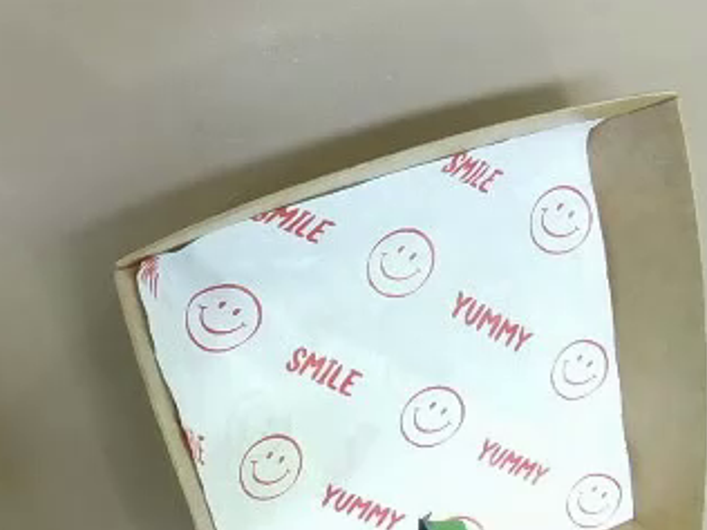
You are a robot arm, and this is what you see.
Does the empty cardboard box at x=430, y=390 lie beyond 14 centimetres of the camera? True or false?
True.
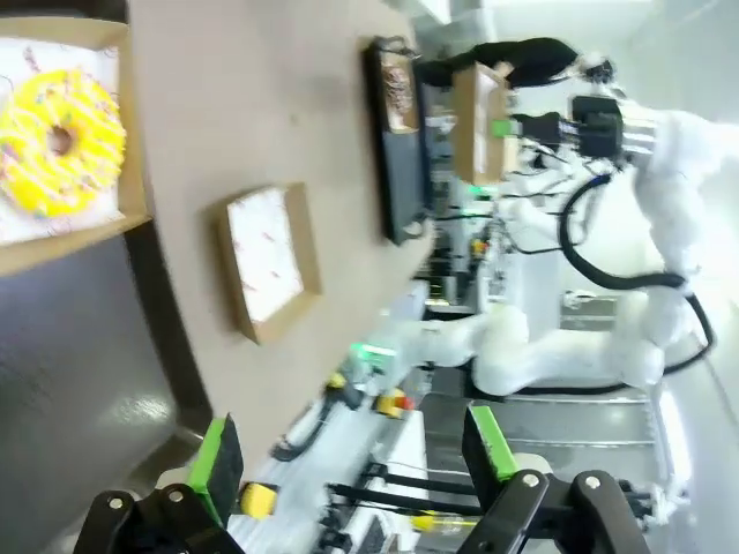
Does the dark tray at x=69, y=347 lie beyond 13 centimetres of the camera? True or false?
True.
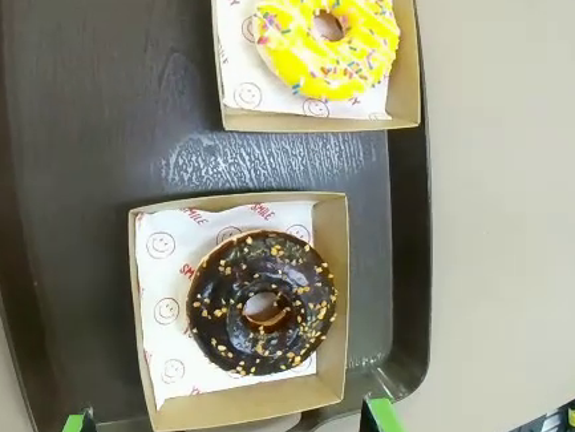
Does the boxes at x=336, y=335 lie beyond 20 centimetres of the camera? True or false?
True.
